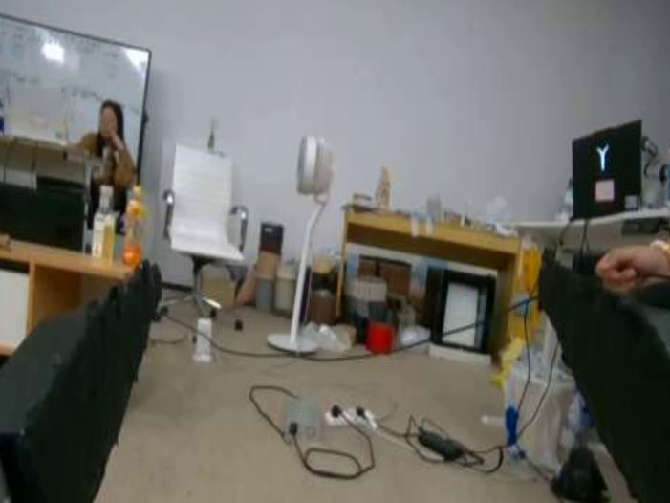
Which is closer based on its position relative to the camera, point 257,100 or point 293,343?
point 293,343

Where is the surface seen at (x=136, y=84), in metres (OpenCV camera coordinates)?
(-1.860, -1.167, 4.333)

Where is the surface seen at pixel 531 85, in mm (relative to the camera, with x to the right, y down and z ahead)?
(1941, -1221, 4742)

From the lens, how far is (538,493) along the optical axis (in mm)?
1578

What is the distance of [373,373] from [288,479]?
135.0 centimetres

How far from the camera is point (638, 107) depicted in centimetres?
486.1

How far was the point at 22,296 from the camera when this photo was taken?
140.2cm

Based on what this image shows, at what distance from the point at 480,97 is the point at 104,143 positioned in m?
3.448

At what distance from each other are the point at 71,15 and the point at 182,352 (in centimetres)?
331.2

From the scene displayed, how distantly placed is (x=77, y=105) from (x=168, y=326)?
94.92 inches

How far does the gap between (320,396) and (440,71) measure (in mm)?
3288

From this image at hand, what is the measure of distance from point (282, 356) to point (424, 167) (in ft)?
8.315

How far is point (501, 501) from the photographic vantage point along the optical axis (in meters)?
1.481

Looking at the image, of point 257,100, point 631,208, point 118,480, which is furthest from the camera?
point 257,100

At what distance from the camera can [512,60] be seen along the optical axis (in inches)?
185.77

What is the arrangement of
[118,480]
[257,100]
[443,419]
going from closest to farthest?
1. [118,480]
2. [443,419]
3. [257,100]

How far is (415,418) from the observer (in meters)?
2.080

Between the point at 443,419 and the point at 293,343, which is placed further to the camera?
the point at 293,343

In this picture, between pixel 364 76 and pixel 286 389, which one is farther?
pixel 364 76

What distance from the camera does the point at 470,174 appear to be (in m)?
4.684

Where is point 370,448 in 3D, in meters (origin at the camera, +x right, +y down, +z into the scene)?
(0.128, 0.539, 1.670)

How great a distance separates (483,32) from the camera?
4.687m

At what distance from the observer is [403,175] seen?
15.183 feet
